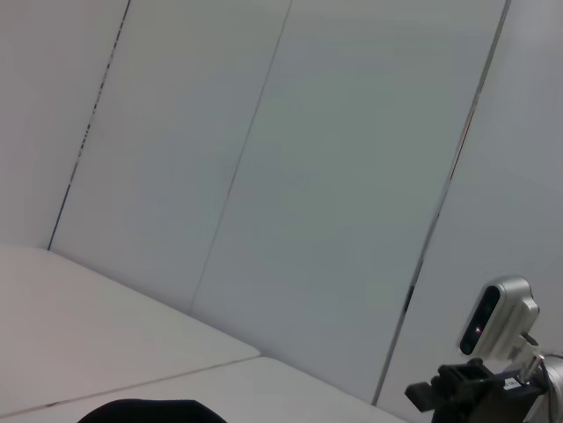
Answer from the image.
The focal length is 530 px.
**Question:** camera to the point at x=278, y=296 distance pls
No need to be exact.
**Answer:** about 95 cm

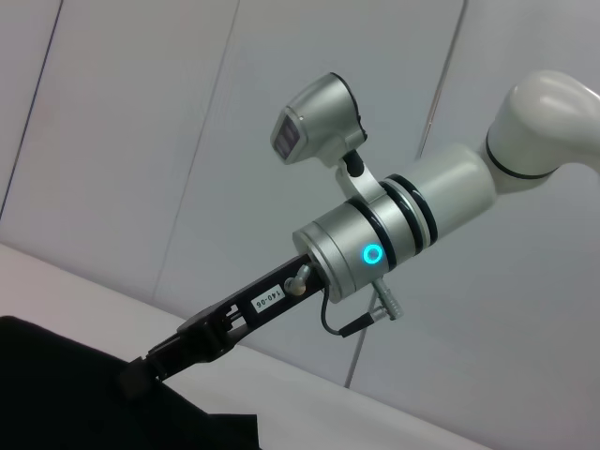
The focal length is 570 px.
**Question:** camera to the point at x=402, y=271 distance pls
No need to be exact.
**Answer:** about 86 cm

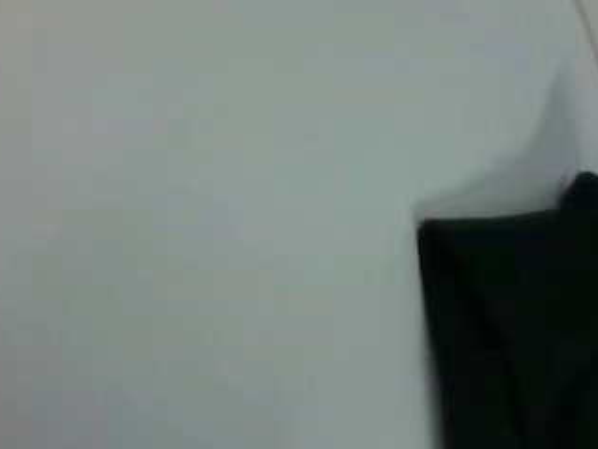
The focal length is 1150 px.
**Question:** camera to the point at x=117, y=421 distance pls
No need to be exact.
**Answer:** about 16 cm

